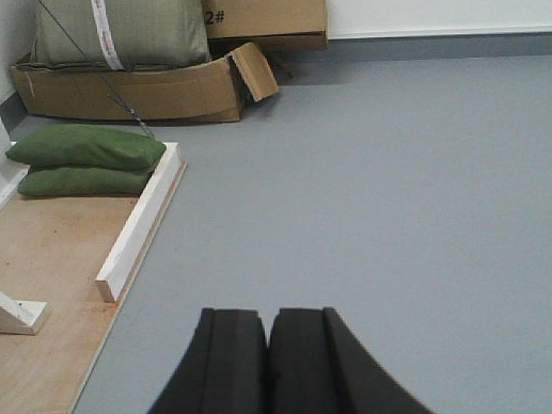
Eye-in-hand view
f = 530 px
How far does the grey floor near (408, 182) sit from the white wooden edge strip near (141, 225)? The white wooden edge strip near (141, 225) and the grey floor near (408, 182) sit about 0.83 m from each other.
I'm trying to tell which is farther from the camera, the sack near (119, 15) or the white wooden edge strip near (141, 225). For the sack near (119, 15) versus the white wooden edge strip near (141, 225), the deeper object is the sack.
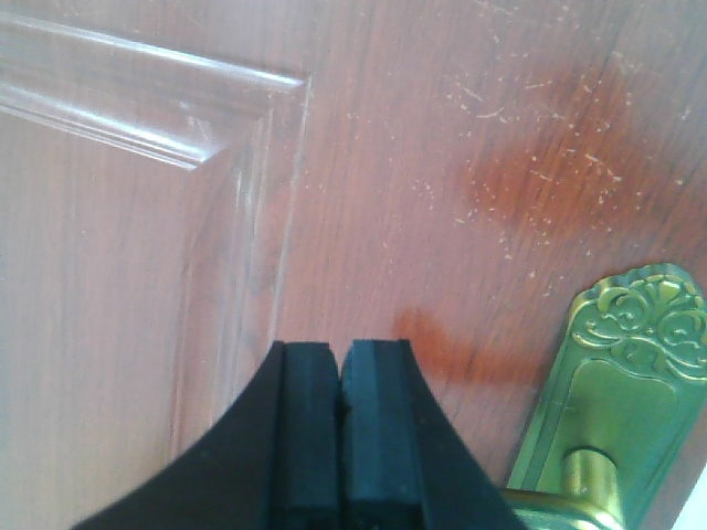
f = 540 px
How far does pixel (698, 308) sit from the brass handle plate near (623, 375)? The brass handle plate near (623, 375) and pixel (698, 308) sit about 0.03 m from each other.
I'm trying to tell which is farther from the camera, pixel (463, 452) or the brass handle plate near (623, 375). For pixel (463, 452) versus the brass handle plate near (623, 375), the deeper object is the brass handle plate near (623, 375).
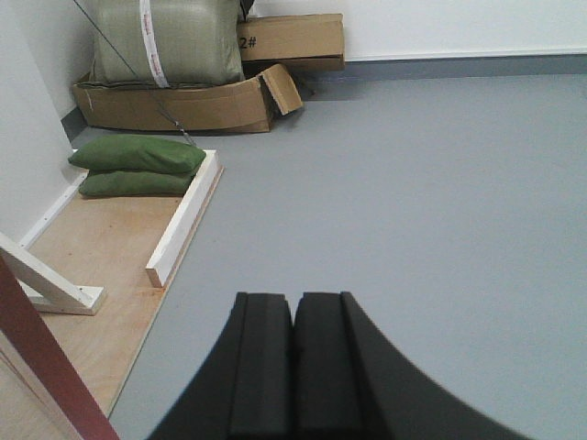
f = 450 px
How far does the white brace near (46, 284) sit from pixel (251, 207)? Pixel (251, 207) and the white brace near (46, 284) sit about 0.70 m from each other.
I'm trying to tell which is farther from the camera, the white brace near (46, 284) or pixel (561, 55). For the white brace near (46, 284) versus pixel (561, 55), the deeper object is pixel (561, 55).
